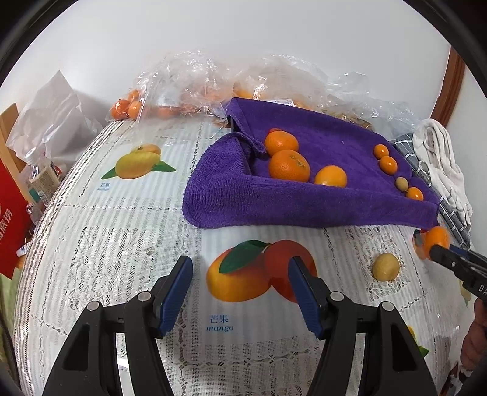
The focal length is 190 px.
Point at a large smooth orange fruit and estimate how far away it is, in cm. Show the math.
Location: (249, 282)
Edge pixels: (206, 282), (265, 268)
Span in the image = sqrt((265 - 206)^2 + (282 - 268)^2) = 61 px
Physical span ≈ 4.2 cm
Distance from the camera = focal length * physical span / span in the image = 190 * 4.2 / 61 = 13.1 cm
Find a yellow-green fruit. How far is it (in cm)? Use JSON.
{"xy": [132, 165], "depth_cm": 18.2}
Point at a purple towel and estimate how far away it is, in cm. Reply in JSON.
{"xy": [230, 189], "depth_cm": 13.3}
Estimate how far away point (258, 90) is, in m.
0.281
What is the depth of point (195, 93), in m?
0.248
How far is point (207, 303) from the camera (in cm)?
10.9
